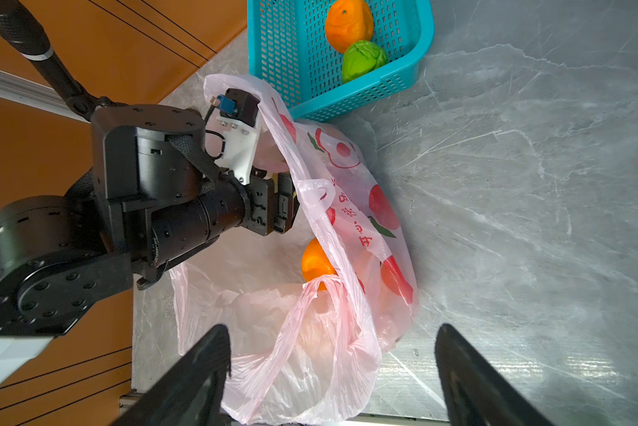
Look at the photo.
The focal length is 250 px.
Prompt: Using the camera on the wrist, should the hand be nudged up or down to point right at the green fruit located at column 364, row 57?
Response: up

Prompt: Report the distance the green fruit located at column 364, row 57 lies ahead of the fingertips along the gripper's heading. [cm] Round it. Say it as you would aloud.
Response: thirty-two centimetres

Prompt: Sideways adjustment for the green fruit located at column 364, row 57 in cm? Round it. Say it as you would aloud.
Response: five centimetres to the right

